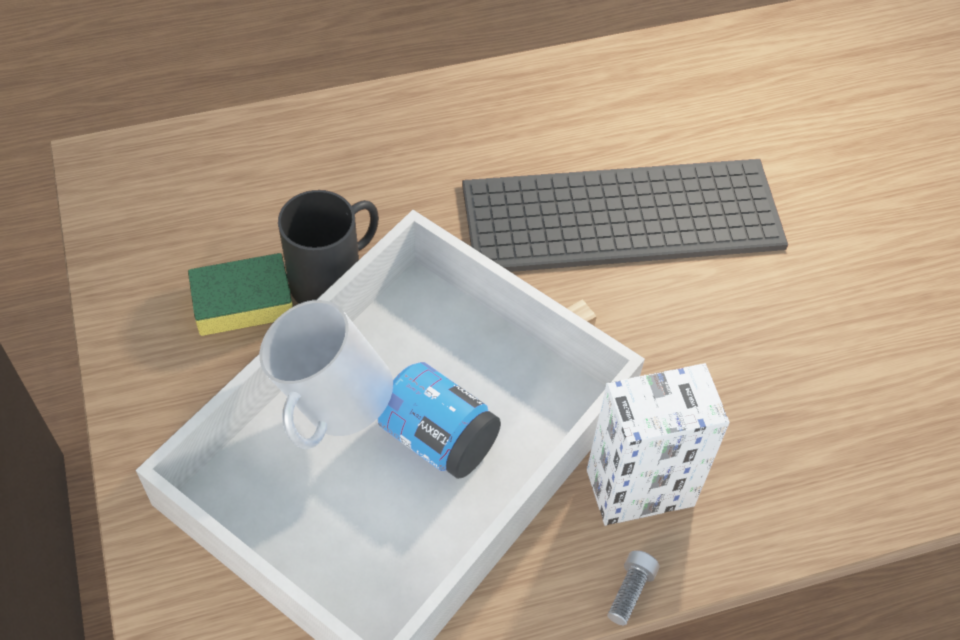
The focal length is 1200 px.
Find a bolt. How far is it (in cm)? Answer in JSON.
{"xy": [632, 585], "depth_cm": 111.2}
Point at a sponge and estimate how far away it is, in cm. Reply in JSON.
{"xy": [239, 293], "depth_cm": 126.9}
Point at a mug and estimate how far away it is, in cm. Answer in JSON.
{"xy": [334, 388], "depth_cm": 109.1}
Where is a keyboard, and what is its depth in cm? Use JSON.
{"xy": [623, 215], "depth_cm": 136.6}
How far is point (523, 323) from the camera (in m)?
1.277
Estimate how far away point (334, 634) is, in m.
1.033
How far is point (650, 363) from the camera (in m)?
1.276
